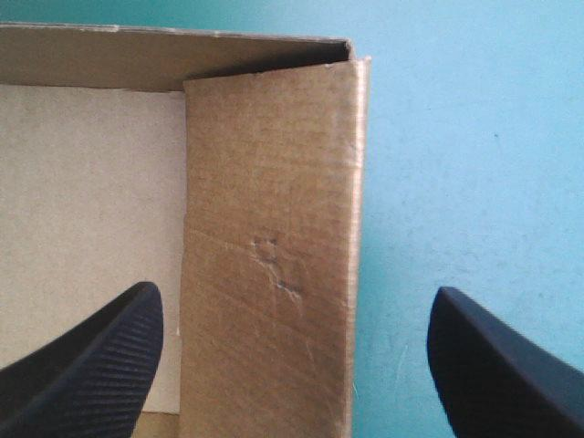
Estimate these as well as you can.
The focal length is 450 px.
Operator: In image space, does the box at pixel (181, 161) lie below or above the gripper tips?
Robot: above
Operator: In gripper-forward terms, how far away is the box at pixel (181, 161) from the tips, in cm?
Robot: 13.6 centimetres
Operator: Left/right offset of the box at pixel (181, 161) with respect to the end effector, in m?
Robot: 0.062 metres to the left
